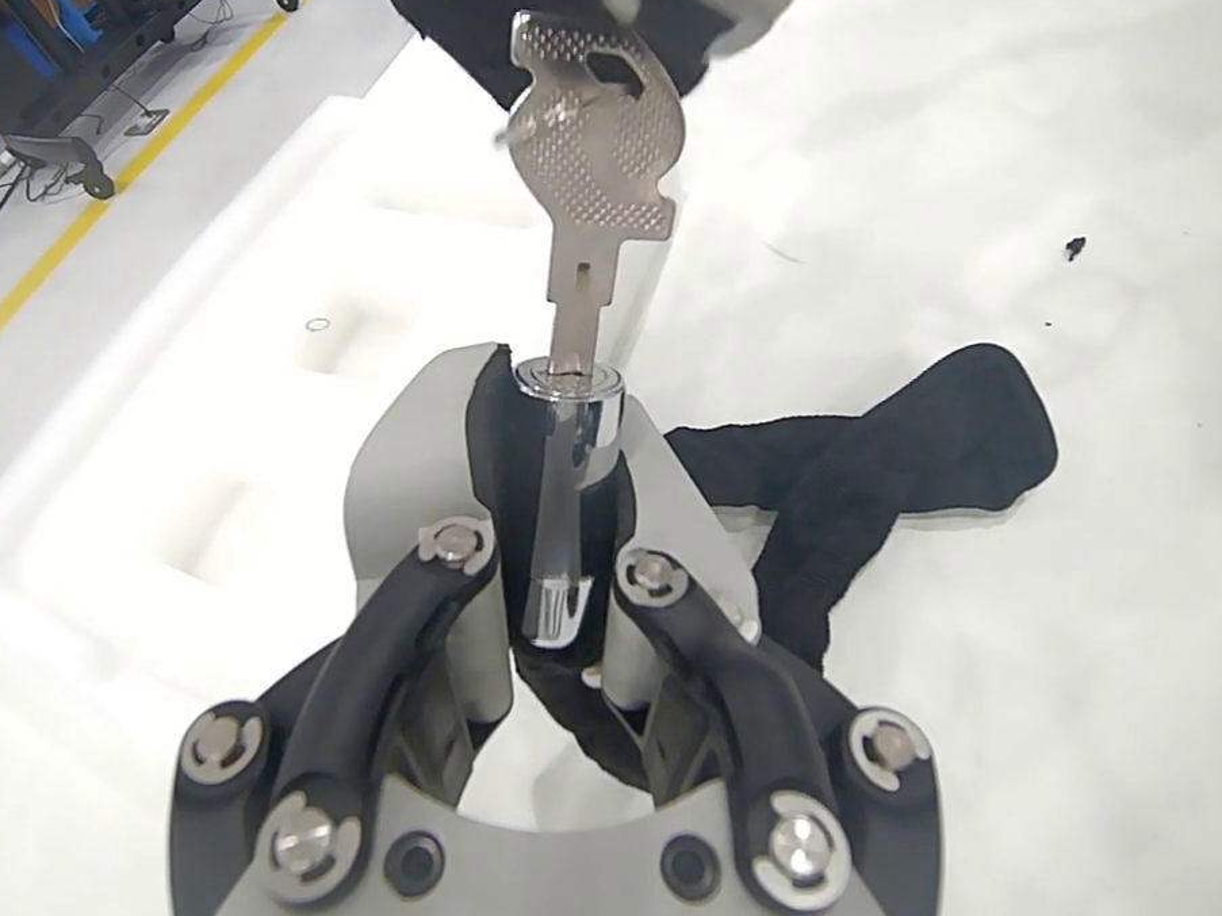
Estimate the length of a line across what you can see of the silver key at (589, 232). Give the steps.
True size ≈ 4.8 cm
Edge pixels: (581, 375), (601, 32)
Size in pixels = √((601 − 581)² + (375 − 32)²) = 344 px
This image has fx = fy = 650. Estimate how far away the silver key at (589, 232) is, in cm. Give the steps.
Depth = focal length × true size / size in pixels = 650 × 4.8 / 344 = 9.1 cm
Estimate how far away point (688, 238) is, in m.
0.318
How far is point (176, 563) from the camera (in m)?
0.230
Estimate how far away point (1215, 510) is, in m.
0.200
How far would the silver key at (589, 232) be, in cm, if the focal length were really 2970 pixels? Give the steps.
Depth = focal length × true size / size in pixels = 2970 × 4.8 / 344 = 41.4 cm
